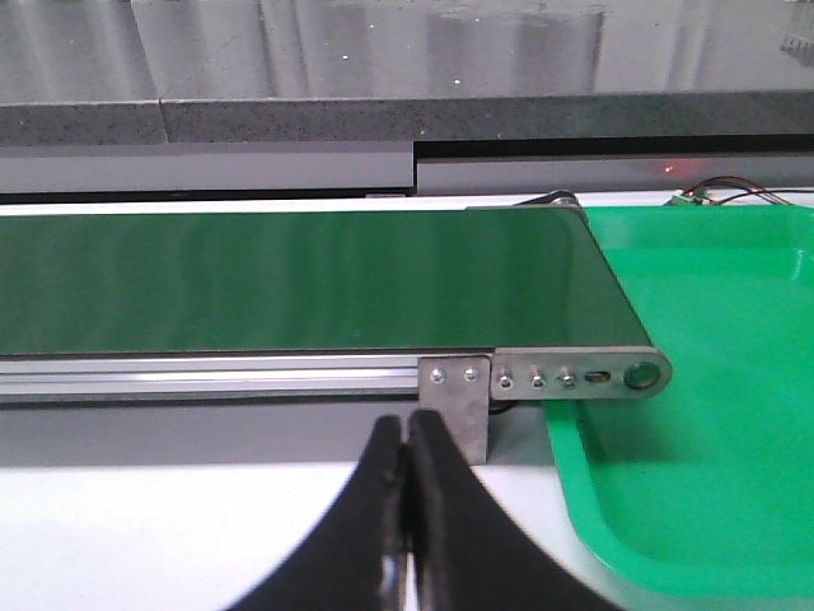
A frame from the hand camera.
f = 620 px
The range from the camera to the green tray @ 688,483 is 30.5 cm.
Getting the TCP in line with the green tray @ 688,483 takes 13.4 cm to the right and 12.3 cm down.
